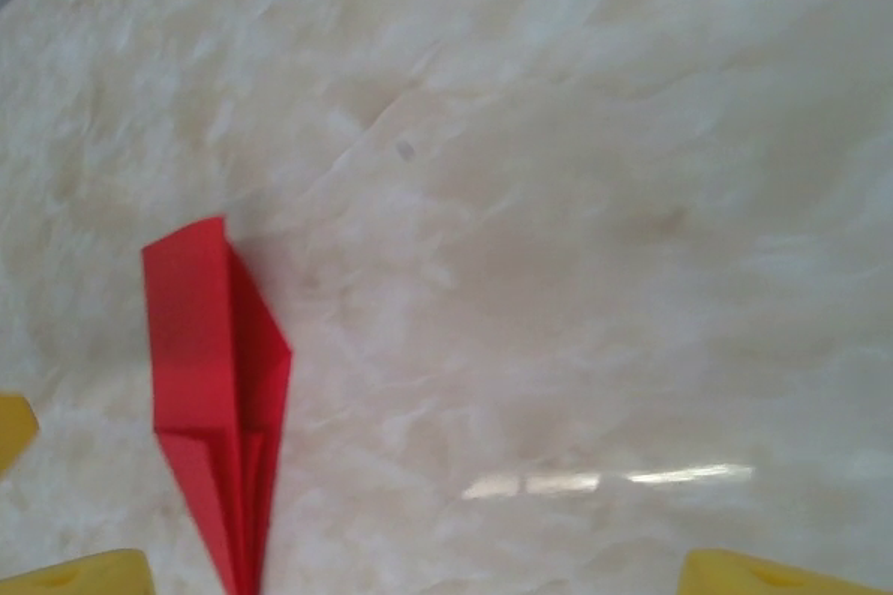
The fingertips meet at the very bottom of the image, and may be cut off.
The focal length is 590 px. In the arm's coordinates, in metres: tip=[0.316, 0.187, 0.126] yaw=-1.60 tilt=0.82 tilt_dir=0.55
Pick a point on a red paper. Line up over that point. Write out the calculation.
Red paper: pixel (219, 348)
Where the gripper would land: (599, 527)
Error right in the image ≈ -0.158 m
Error up in the image ≈ 0.074 m
Image right, in the arm's axes = (cos(yaw), sin(yaw)) = (cos(-1.60), sin(-1.60)) = (-0.029, -1.000)
Image up, in the arm's axes = (-sin(yaw), cos(yaw)) = (1.000, -0.029)
Move = error right × image right + error up × image up = -0.158 × (-0.029, -1.000) + 0.074 × (1.000, -0.029) = (0.079, 0.156) m
Goal = tip + move = (0.316, 0.187) + (0.079, 0.156) = (0.395, 0.343) m
Distance to move = √(0.079² + 0.156²) = 0.175 m
Lined up before moving (within 0.02 m)? 0.175 ≥ 0.02, so no
